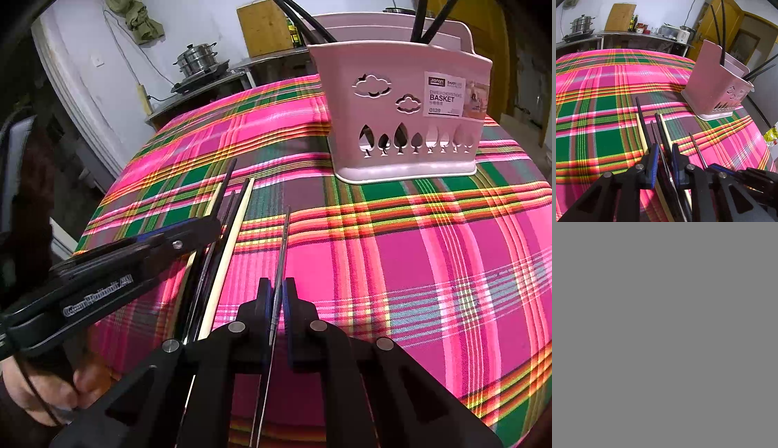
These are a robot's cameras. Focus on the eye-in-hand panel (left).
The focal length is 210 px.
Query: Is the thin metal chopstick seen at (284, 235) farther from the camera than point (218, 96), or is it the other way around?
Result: point (218, 96)
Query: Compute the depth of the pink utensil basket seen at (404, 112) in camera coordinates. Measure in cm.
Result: 11.3 centimetres
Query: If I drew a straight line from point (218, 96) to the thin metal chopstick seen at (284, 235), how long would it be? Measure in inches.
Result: 51.5 inches
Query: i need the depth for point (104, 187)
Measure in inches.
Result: 62.1 inches
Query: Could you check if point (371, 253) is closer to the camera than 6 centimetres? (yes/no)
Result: no
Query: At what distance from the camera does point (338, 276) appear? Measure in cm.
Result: 12.1 centimetres
